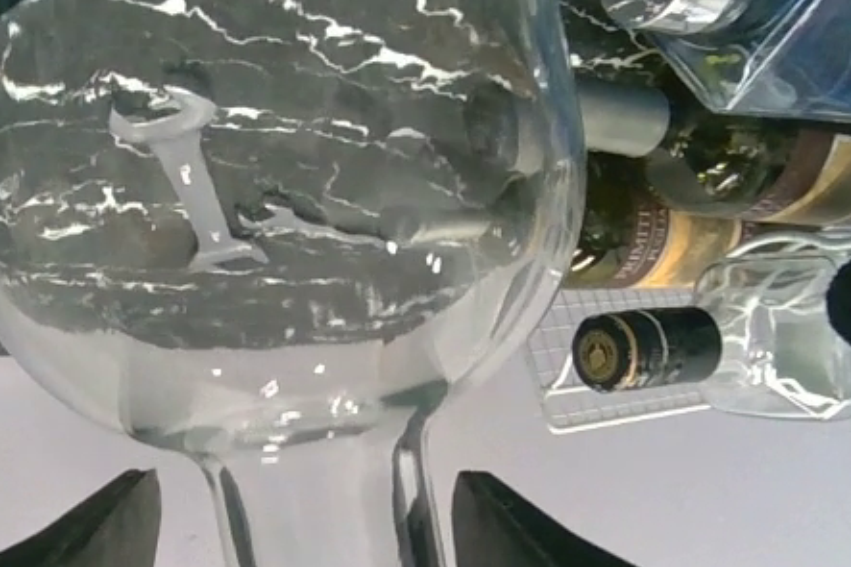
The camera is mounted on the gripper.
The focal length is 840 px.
Which horizontal direction does the bottle at pixel (817, 22) take toward the wrench at pixel (171, 133) in this image, right or left? left
Could the fingertips reach the ribbed black cap at pixel (642, 348) only by traveling more than 9.5 cm in a straight line? Return a boolean. true
With respect to the camera, is the wrench at pixel (171, 133) moved farther or closer when it's brought to the bottle at pixel (817, 22)? farther
Which way in the image, up or down, should the robot move the ribbed black cap at pixel (642, 348) to put it at the wrench at pixel (171, 133)? up
